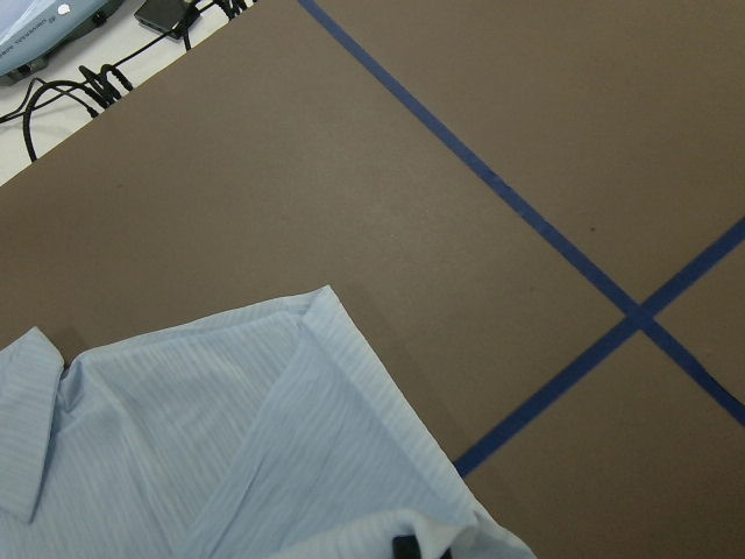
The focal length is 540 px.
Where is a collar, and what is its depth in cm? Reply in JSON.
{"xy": [32, 361], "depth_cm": 37.9}
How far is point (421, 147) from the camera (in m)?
0.386
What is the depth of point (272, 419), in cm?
33.0
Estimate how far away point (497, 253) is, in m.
0.345
